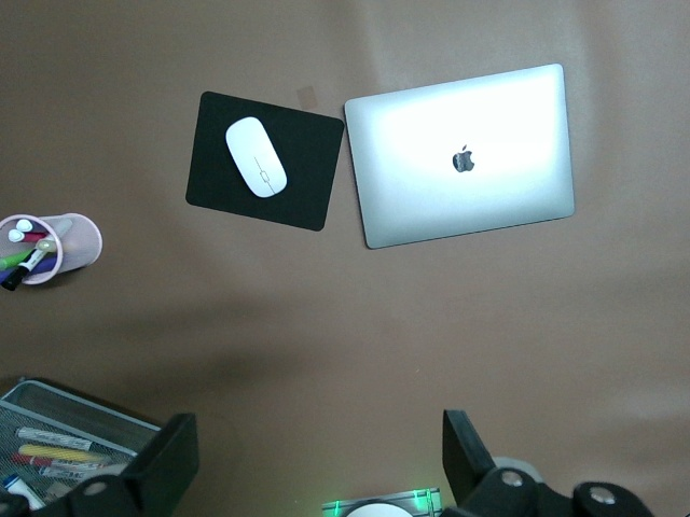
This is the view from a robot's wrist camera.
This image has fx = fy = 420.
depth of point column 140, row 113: 59.1cm
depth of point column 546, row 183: 59.2cm
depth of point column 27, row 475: 62.9cm
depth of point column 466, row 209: 60.0cm
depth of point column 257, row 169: 57.9cm
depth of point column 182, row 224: 61.6cm
